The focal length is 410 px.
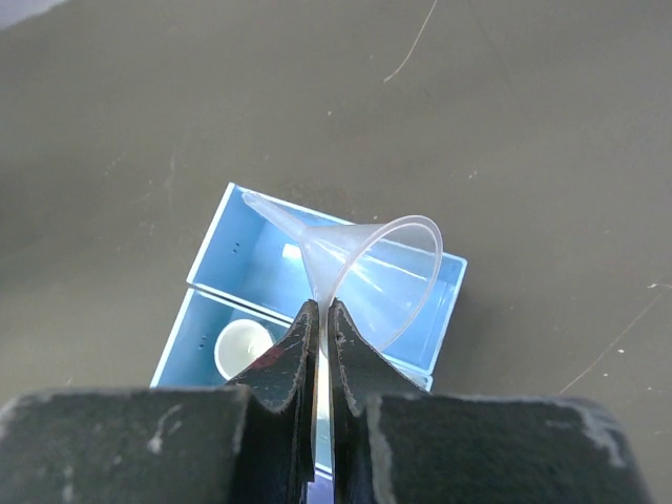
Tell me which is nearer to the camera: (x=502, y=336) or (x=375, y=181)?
(x=502, y=336)

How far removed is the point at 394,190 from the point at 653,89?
0.219 meters

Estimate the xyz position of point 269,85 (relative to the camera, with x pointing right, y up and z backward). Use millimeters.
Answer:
(-61, 156, -377)

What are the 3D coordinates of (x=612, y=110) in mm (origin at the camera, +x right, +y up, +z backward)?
(221, 115, -324)

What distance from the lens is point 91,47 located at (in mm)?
419

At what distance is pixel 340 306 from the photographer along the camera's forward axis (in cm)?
13.8

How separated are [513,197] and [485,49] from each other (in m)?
0.134

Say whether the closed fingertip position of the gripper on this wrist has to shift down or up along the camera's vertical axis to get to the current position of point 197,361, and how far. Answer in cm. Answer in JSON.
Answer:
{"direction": "down", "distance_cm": 5.9}

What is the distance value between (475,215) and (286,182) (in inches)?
6.30

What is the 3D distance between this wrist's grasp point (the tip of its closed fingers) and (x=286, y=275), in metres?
0.194

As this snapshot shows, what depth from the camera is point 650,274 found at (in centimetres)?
29.9

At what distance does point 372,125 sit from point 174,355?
0.240m

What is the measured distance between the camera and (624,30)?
0.334 metres

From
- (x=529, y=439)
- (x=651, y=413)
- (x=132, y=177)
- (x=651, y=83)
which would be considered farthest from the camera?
(x=132, y=177)

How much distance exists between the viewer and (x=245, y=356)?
301 mm

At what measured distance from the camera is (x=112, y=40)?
416 millimetres

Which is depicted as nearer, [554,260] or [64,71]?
[554,260]

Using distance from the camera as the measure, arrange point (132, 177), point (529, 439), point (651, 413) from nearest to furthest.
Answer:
1. point (529, 439)
2. point (651, 413)
3. point (132, 177)

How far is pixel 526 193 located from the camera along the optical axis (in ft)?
1.061

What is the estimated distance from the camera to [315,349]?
10.0 centimetres

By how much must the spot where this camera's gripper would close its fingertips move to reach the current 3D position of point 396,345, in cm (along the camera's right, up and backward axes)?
(5.0, -4.9, -16.7)

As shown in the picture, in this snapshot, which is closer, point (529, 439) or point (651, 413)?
point (529, 439)

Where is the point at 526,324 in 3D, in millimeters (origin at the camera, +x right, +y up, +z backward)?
(143, -52, -307)

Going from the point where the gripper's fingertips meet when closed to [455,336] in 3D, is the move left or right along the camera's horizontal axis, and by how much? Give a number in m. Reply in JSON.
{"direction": "right", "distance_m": 0.095}

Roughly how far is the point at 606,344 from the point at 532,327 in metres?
0.052

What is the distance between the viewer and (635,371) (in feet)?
0.950

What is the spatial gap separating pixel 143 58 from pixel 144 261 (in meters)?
0.207
